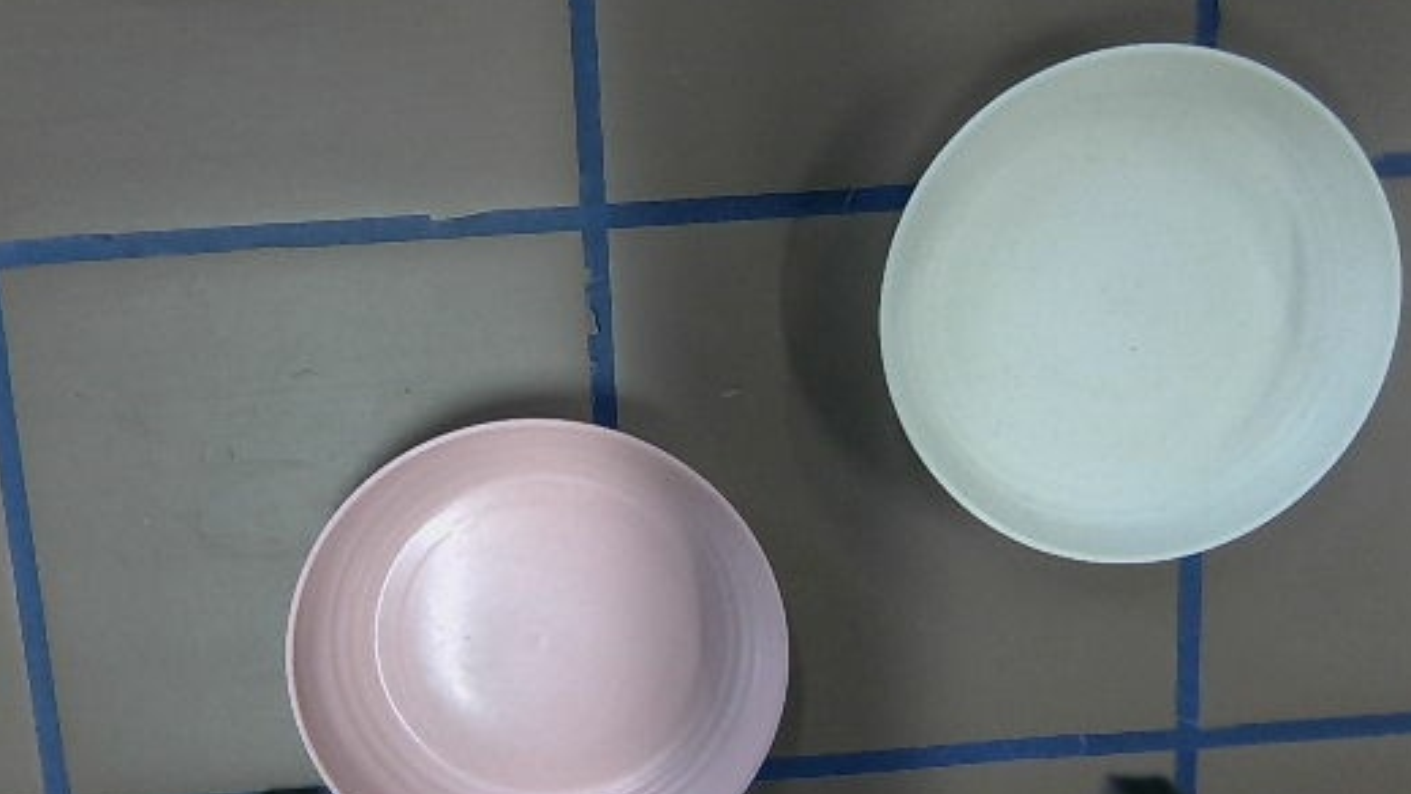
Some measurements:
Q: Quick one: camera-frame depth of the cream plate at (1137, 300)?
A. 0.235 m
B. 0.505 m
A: B
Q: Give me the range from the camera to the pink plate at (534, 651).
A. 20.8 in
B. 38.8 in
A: A
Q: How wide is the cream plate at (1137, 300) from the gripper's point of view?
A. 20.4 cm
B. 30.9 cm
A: A
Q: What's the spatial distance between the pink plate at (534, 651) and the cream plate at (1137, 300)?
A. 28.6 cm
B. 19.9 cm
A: A
